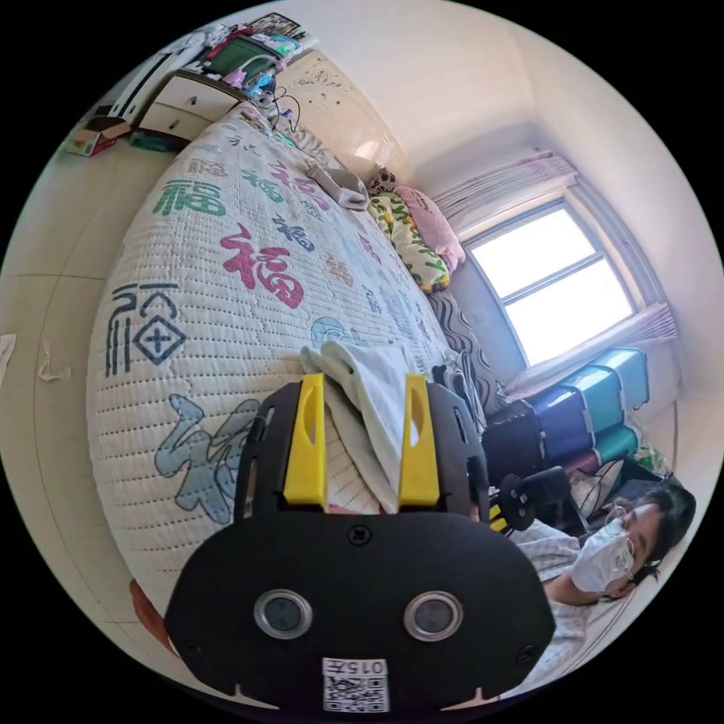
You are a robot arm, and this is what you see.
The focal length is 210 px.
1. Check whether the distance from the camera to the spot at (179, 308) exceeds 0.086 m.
Yep
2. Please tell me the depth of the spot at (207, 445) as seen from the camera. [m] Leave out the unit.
0.107
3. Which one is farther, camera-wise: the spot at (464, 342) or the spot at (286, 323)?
spot at (464, 342)
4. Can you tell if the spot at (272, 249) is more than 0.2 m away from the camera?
Yep
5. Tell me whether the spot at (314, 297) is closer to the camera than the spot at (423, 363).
Yep
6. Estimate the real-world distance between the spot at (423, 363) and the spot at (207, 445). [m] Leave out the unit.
0.600
